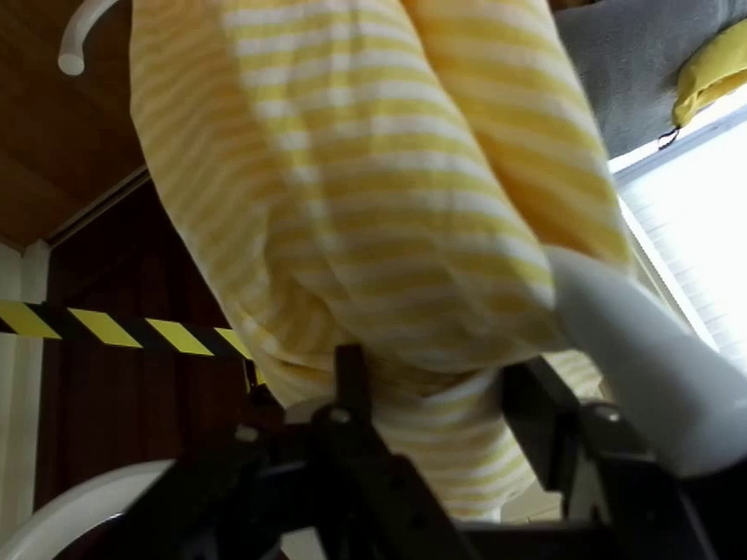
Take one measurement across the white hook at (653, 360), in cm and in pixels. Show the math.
Physical span: about 5.1 cm
Edges: (555, 247), (741, 460)
Apparent span = sqrt((741 - 555)^2 + (460 - 247)^2) = 283 px
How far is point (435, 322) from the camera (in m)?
0.138
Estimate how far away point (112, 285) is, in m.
1.638
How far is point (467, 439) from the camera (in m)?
0.169
